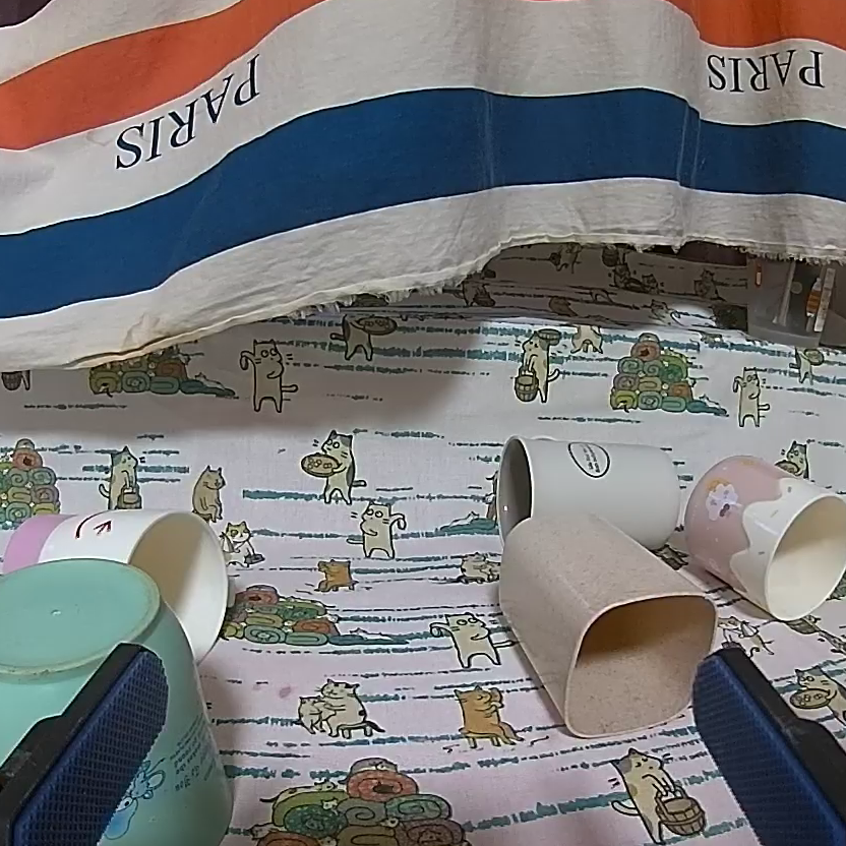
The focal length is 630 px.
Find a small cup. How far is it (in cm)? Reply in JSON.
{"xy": [622, 484], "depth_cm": 38.9}
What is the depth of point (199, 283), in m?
0.33
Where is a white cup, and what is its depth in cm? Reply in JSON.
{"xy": [176, 549], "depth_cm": 28.9}
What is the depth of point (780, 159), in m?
0.41
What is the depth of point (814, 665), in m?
0.28
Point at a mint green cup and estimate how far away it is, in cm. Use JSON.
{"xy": [41, 626], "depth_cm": 15.5}
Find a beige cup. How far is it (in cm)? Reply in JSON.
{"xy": [594, 663], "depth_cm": 28.8}
